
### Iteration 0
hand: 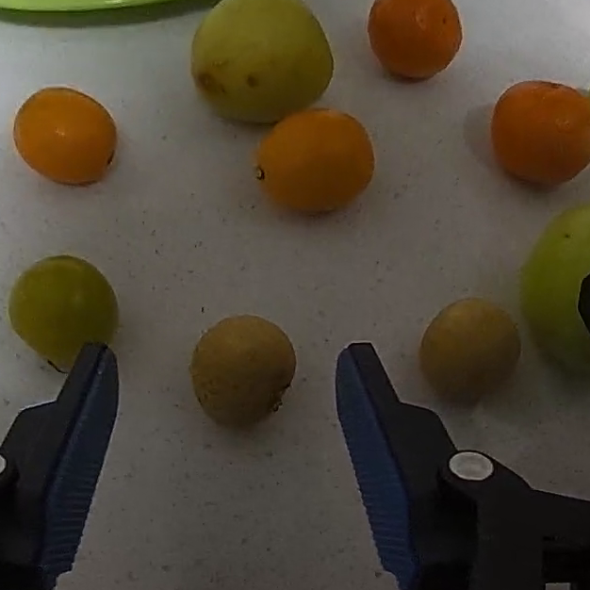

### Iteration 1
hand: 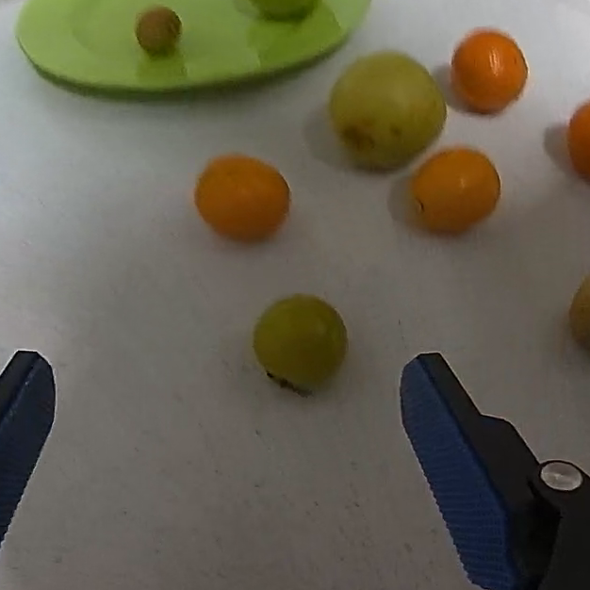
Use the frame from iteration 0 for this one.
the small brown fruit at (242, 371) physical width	2.5 centimeters
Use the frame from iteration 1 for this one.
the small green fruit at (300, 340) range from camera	16.9 centimeters
